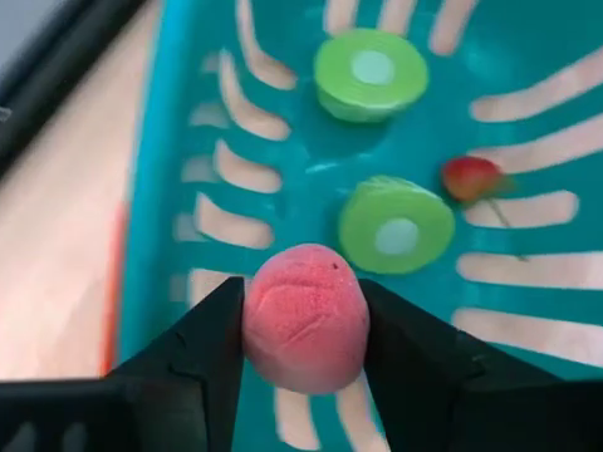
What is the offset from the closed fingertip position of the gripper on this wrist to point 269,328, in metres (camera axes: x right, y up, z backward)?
(-0.008, -0.002, 0.022)

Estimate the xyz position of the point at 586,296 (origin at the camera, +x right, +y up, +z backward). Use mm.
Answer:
(103, -26, -155)

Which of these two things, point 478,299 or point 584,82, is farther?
point 478,299

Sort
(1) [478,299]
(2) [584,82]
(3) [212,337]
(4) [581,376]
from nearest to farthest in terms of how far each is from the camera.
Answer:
(3) [212,337], (4) [581,376], (2) [584,82], (1) [478,299]

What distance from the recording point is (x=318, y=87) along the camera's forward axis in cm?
17.8

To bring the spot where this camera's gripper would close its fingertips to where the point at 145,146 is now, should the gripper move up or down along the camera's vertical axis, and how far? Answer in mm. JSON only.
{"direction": "up", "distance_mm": 37}

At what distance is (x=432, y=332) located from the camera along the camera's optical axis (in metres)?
0.075

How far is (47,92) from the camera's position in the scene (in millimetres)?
168

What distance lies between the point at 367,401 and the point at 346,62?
149mm

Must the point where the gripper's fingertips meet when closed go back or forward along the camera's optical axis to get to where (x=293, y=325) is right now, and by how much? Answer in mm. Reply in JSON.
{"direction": "back", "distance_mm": 23}

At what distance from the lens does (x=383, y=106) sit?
0.177 meters

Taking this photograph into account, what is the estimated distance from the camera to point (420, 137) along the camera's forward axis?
0.201 metres

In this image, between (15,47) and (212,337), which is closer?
(212,337)

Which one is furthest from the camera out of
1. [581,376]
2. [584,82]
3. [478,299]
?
[478,299]

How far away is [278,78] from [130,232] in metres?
0.132

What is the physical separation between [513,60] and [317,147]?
0.102 metres

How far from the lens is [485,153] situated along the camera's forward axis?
0.665 feet

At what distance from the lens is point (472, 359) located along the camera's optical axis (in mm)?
65

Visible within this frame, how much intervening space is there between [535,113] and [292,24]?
0.383 ft

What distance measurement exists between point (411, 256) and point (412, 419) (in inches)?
4.04

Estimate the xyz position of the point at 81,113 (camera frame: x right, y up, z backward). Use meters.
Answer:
(-0.103, 0.053, -0.182)

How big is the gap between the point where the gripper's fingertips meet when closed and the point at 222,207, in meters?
0.075

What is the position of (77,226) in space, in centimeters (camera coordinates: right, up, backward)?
(-10.2, 0.0, -17.7)

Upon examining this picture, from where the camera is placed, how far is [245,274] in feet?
0.556

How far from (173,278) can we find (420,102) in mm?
151

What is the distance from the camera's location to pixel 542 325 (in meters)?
0.170

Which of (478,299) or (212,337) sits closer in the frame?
(212,337)
